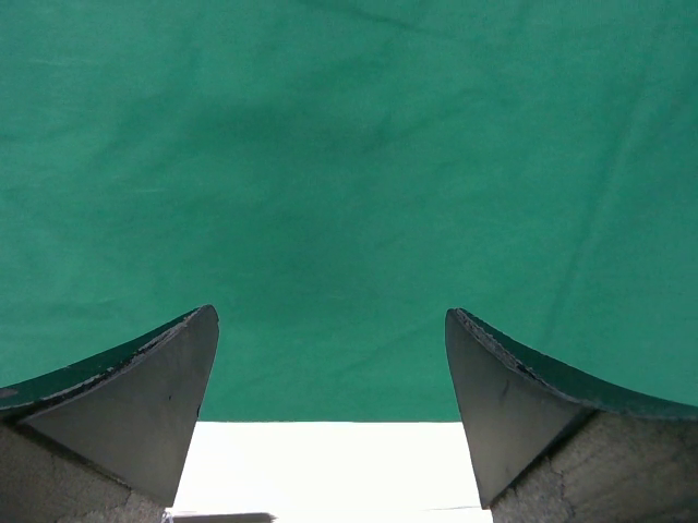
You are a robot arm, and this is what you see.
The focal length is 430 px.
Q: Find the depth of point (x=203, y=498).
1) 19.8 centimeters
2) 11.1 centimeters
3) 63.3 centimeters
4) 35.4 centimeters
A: 4)
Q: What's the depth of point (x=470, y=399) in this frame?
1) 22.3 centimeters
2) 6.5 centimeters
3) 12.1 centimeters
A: 3)
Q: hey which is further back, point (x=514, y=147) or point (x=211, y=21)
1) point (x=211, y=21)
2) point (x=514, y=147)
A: 2)
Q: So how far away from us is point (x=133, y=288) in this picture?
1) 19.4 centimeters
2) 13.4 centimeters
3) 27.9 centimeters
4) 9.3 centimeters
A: 3)
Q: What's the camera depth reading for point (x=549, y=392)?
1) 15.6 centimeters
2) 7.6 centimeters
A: 2)
